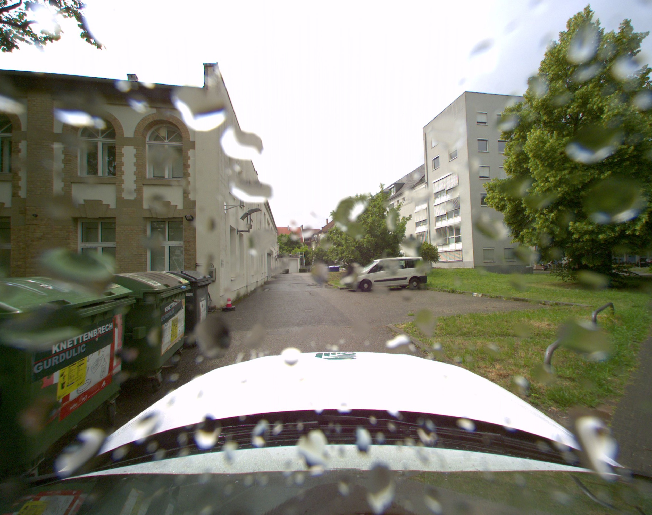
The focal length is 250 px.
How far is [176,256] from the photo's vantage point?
962 centimetres

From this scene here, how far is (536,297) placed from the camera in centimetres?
798

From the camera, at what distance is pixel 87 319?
6.87 feet

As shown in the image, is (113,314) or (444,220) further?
(444,220)

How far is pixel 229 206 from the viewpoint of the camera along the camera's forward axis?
10.7 meters

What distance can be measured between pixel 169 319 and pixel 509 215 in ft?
56.0

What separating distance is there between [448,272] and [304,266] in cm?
5803

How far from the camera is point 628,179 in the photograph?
10721mm

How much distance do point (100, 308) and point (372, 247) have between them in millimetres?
20719

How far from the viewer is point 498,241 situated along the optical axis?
2722cm

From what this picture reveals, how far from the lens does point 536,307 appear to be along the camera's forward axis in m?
6.19

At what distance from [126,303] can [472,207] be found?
101 feet

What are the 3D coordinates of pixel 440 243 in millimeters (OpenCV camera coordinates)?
(14889, -1730, 31944)

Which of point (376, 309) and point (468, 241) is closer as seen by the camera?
point (376, 309)

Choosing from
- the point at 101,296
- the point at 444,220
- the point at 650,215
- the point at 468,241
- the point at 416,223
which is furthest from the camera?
the point at 416,223

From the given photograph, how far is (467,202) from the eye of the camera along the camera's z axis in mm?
27480

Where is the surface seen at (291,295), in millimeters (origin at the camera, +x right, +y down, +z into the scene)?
(-1748, 1881, 12652)

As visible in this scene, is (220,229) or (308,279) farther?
(308,279)

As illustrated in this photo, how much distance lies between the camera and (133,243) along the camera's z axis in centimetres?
873

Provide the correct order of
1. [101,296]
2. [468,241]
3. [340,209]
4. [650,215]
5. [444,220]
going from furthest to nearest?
[444,220] > [468,241] > [340,209] > [650,215] > [101,296]

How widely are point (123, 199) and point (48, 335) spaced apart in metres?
8.99

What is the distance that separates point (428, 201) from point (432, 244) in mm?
7901

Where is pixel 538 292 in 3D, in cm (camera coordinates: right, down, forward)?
(823, 135, 945)
